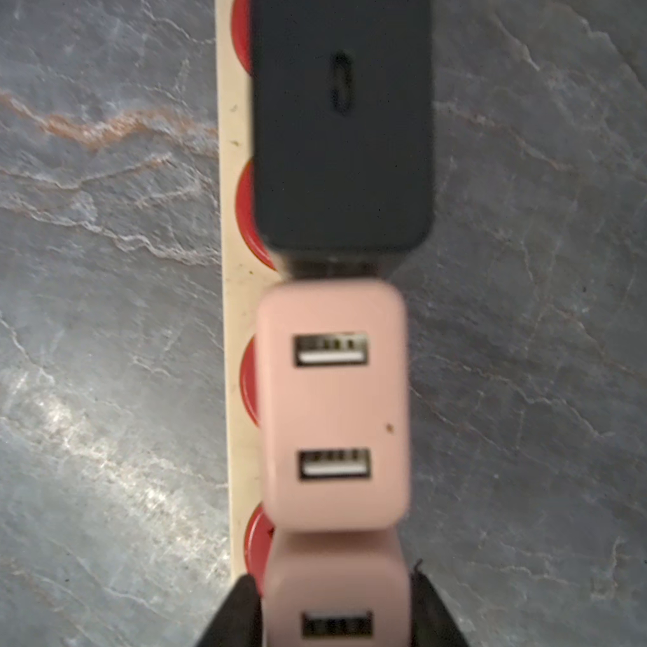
> To reach the power strip at <238, 299>, does the black plug at <342, 114> need to go left or right, judging by the image?
Left.
> To land on the power strip at <238, 299>, should the black plug at <342, 114> move up or down on screen?
Down.
> With the power strip at <238, 299> as the destination, does the black plug at <342, 114> travel closer to the camera or farther from the camera?
Farther.
